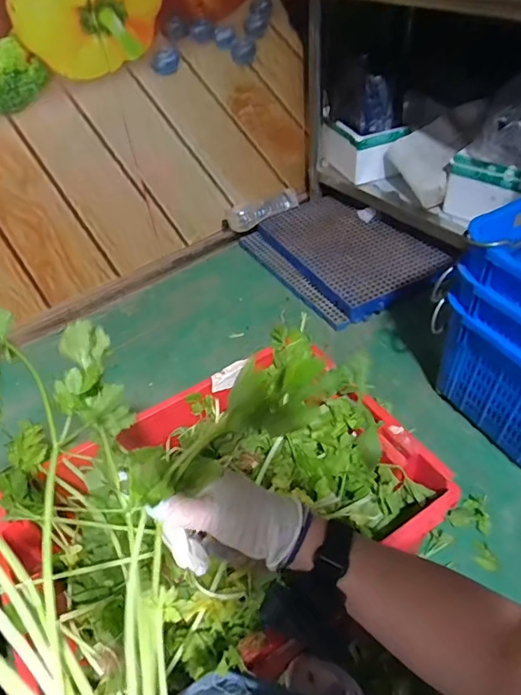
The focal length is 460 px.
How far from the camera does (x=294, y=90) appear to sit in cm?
161.2

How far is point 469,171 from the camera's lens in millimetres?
1343

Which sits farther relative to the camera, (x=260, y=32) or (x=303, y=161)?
(x=303, y=161)

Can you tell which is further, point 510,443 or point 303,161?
point 303,161

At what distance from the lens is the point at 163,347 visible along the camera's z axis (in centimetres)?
138.6

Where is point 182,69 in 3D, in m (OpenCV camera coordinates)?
(-0.235, -0.832, 1.388)

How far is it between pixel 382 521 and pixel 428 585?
0.346 m

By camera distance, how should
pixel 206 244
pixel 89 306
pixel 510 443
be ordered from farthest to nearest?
pixel 206 244, pixel 89 306, pixel 510 443

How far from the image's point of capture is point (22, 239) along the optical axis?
140.2cm

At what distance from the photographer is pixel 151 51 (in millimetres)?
1347

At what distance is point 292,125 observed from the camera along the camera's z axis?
1.701 metres

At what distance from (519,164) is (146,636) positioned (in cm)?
135.5

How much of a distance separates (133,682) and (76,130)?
143.1cm

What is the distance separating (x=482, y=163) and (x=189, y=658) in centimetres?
137.3

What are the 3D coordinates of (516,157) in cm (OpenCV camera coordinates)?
(67.1, -49.7, 121.5)

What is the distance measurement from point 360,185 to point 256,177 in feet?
1.373

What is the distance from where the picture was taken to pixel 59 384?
1.393m

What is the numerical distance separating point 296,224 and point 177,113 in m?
0.547

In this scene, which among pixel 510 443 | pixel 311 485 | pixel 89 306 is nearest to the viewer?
pixel 311 485

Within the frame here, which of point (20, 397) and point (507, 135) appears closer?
point (507, 135)

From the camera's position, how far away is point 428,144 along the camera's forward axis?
145.2cm

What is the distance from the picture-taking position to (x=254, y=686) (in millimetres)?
491

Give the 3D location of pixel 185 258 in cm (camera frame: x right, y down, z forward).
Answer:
(-27.4, -32.4, 168.5)
